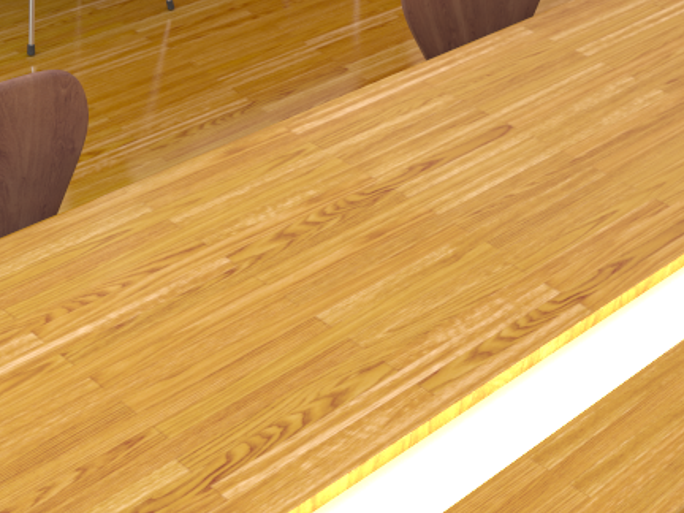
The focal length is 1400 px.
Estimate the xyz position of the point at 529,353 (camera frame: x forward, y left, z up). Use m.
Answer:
(1.46, -0.20, -0.10)

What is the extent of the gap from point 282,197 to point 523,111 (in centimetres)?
41

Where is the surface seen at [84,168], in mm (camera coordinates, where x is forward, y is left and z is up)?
(2848, 517, 176)

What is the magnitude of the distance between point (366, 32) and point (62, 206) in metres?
1.05

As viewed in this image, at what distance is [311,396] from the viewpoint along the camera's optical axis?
4.53 feet

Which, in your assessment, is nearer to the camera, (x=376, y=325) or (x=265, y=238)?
(x=376, y=325)

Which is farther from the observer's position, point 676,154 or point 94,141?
point 94,141

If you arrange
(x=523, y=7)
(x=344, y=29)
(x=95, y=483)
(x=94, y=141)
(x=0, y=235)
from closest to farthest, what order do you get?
(x=95, y=483) < (x=0, y=235) < (x=523, y=7) < (x=94, y=141) < (x=344, y=29)

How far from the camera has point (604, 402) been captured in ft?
4.61

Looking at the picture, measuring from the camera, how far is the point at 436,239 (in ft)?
5.34

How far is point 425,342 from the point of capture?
1465 mm

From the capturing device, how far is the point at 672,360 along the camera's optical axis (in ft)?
4.82

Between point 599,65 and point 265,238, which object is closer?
point 265,238

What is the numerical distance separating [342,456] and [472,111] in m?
0.72

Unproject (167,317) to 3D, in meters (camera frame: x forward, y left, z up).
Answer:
(1.47, 0.18, -0.06)

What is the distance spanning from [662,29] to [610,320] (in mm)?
751

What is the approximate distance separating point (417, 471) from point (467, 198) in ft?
1.54

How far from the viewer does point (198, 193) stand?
1.67 metres

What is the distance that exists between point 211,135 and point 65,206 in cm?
40

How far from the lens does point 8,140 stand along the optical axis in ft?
5.56

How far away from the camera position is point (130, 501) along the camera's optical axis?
124 centimetres

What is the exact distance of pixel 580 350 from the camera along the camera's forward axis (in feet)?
4.95

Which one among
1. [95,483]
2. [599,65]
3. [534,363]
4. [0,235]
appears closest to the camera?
[95,483]
